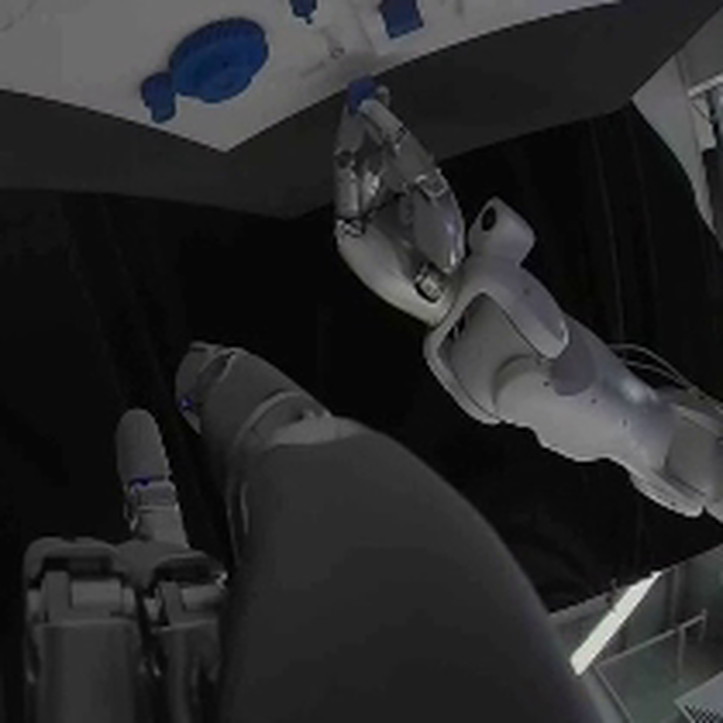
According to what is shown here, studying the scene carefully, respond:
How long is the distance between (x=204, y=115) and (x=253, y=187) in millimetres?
272

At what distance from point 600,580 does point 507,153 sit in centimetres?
102.9

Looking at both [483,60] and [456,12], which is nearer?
[456,12]

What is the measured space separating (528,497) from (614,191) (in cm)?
81.5

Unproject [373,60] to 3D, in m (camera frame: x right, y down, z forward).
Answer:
(0.016, -0.198, 0.364)

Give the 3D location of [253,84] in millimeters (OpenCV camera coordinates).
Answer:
(-74, -170, 329)

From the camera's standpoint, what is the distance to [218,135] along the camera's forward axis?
0.40 metres

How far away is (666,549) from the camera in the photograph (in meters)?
1.38

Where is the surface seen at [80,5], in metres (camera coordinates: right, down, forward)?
(-0.118, -0.140, 0.171)

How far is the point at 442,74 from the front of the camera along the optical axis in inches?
17.09

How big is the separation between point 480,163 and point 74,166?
42.77 inches

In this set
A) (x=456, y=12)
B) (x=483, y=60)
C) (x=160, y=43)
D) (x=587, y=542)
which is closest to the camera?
(x=160, y=43)

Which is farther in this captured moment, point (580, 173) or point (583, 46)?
point (580, 173)

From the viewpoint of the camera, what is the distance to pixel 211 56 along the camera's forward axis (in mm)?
245

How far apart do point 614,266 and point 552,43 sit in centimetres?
113.2

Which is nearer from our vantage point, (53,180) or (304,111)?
(53,180)

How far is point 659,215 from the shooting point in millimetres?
1429

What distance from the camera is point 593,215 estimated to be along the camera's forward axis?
4.396ft

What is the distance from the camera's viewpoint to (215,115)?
0.35 meters

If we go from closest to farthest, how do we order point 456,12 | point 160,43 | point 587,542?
point 160,43, point 456,12, point 587,542

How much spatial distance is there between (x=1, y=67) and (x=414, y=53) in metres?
0.30

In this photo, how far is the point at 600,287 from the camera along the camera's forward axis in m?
1.36

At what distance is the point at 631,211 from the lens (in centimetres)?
138.8
